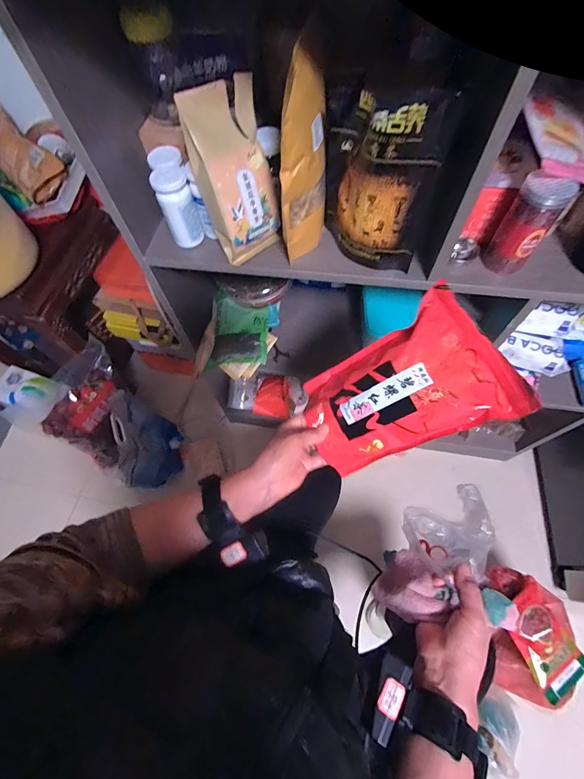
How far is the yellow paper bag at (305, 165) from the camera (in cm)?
44.1
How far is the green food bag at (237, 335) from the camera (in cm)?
83.0
